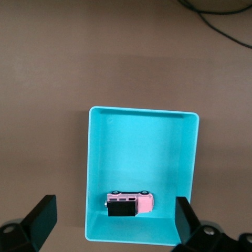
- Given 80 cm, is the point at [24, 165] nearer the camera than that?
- yes
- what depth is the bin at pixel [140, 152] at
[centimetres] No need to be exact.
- approx. 56 cm
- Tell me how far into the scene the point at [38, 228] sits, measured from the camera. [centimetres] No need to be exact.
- approx. 12 cm
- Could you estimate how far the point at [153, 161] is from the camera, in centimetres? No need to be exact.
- approx. 56 cm
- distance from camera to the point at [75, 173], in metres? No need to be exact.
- approx. 0.57 m
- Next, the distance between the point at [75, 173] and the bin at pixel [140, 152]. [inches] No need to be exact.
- approx. 7 in
